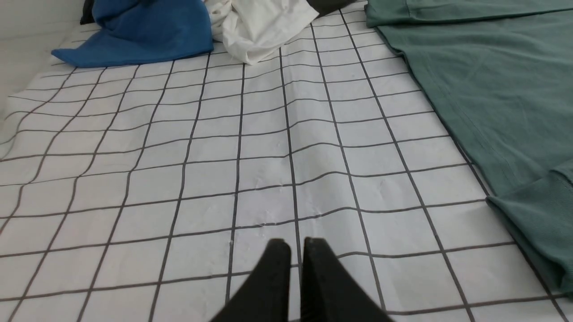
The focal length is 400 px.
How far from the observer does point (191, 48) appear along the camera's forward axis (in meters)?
0.531

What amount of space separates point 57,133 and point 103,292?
0.739 feet

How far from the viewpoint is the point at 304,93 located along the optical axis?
0.421 m

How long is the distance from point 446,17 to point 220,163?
356 millimetres

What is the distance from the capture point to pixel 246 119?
15.97 inches

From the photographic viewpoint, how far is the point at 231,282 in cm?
26.1

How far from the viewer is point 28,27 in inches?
27.86

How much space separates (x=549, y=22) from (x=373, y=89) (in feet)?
0.787

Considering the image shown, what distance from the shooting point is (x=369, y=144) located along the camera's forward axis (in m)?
0.352

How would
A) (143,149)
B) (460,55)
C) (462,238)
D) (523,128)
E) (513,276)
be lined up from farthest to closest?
(460,55)
(143,149)
(523,128)
(462,238)
(513,276)

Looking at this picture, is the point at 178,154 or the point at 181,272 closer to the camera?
the point at 181,272

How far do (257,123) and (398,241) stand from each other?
0.616 feet

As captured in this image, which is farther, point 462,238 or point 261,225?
point 261,225

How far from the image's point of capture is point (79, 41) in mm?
627

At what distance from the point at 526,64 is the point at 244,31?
0.326 metres

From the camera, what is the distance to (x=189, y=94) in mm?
459

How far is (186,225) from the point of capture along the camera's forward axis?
0.999ft

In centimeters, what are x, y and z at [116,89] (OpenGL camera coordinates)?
(-20.7, 9.2, -48.8)

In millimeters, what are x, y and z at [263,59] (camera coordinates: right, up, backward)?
(-31, 133, -503)

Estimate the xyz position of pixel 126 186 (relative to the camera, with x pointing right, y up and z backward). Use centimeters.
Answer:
(-13.9, -1.7, -34.7)

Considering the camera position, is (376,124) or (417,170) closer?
(417,170)

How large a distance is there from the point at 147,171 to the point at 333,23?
0.339 meters

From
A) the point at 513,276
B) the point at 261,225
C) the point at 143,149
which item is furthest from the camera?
the point at 143,149
